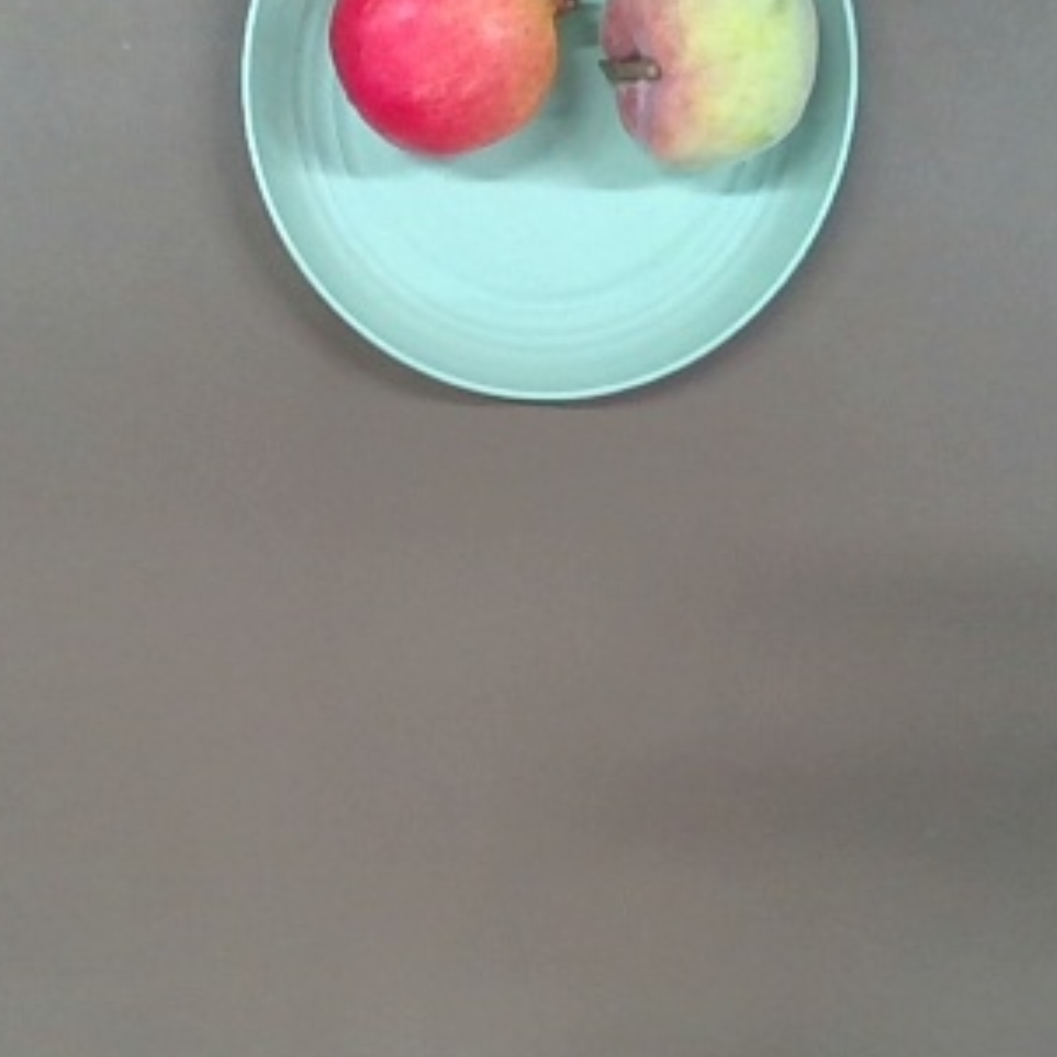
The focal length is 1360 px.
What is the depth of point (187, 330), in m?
0.54
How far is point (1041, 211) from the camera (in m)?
0.53
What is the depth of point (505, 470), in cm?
55.5
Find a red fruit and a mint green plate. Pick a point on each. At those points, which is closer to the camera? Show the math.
Red fruit: at (442, 22), depth: about 44.3 cm
Mint green plate: at (537, 267), depth: about 52.9 cm
Depths: 44.3 < 52.9
Answer: red fruit
